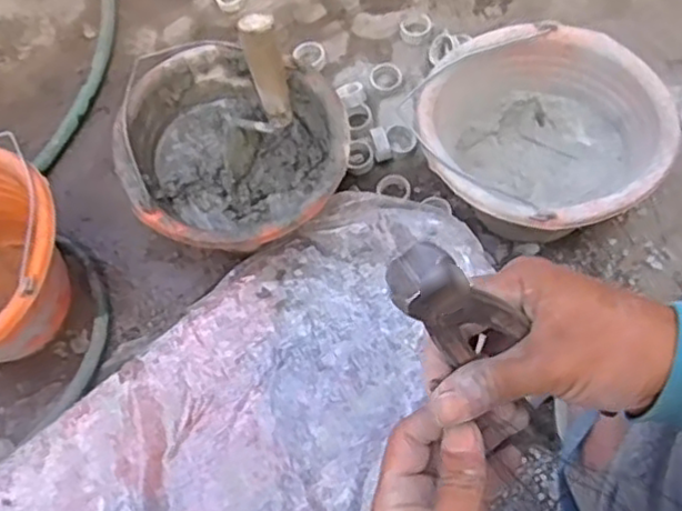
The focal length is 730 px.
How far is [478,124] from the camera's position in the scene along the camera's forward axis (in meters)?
0.877

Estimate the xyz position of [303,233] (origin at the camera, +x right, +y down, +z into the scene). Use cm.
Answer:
(-4.1, -2.4, 83.6)

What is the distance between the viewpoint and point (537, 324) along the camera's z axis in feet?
1.066

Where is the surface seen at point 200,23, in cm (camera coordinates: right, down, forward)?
(-19.8, -33.0, 107.1)

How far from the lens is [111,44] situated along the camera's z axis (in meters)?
1.074

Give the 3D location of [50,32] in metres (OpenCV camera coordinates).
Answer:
(-0.418, -0.321, 1.099)

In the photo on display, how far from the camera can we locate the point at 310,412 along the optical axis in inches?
30.18

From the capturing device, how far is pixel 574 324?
12.56 inches

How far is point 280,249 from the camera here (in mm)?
838

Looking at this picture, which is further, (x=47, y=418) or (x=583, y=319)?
(x=47, y=418)

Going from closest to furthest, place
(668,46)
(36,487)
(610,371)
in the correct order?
(610,371) → (36,487) → (668,46)

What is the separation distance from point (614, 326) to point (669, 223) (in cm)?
63.0

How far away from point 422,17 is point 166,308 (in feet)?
1.727

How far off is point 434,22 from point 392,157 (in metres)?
0.231

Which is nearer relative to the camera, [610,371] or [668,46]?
[610,371]

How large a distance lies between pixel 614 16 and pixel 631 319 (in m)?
0.812

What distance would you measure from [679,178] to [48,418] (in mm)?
816

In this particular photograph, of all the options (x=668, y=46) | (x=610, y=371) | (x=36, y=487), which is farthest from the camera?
(x=668, y=46)

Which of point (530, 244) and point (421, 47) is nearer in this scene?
point (530, 244)

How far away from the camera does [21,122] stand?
103.1cm

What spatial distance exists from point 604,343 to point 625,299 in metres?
0.024

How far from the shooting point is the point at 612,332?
0.314 meters

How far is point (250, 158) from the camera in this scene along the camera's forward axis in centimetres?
85.5
